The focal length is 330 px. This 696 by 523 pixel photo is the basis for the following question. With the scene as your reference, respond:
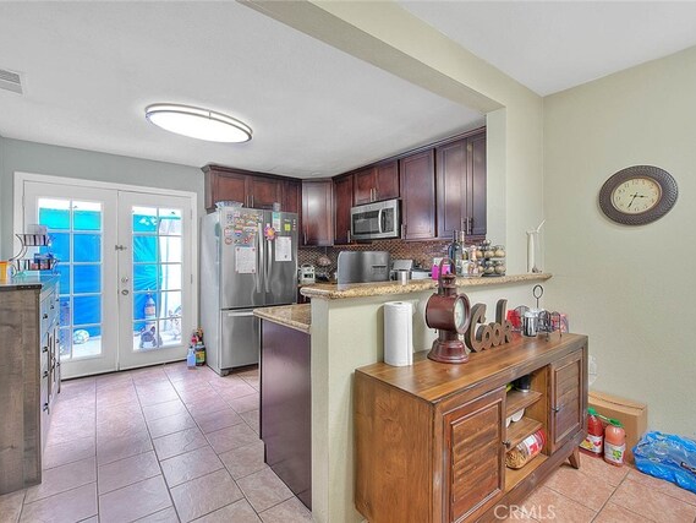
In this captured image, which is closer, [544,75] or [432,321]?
[432,321]

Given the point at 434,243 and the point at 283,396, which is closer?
the point at 283,396

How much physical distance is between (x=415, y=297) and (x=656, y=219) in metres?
1.67

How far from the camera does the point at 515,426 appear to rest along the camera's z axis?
1.75 m

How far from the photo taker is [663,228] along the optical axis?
212cm

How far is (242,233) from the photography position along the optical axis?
11.9ft

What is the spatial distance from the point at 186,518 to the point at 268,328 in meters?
0.98

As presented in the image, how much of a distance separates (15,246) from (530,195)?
467 cm

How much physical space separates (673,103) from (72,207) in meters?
5.02

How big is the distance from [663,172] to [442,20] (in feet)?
5.39

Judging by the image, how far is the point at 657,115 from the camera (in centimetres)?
214

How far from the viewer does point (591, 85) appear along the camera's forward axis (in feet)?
7.76

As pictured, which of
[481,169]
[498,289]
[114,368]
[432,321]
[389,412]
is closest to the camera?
[389,412]

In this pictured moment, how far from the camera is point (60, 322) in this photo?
3189mm

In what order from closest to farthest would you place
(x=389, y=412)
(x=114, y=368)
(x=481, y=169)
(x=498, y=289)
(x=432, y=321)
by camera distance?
(x=389, y=412) → (x=432, y=321) → (x=498, y=289) → (x=481, y=169) → (x=114, y=368)

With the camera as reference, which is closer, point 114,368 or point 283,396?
point 283,396

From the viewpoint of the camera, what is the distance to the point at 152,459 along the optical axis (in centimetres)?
201

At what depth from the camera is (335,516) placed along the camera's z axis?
4.81ft

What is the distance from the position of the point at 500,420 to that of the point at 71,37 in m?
2.79

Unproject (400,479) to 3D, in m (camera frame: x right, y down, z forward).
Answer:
(0.20, 0.83, 1.27)

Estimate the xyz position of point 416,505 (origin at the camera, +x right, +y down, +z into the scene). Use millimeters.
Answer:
(245, 885, 1208)

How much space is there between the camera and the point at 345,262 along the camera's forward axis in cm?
394

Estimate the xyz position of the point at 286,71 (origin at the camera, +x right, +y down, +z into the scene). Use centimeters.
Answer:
(-39, -118, 202)
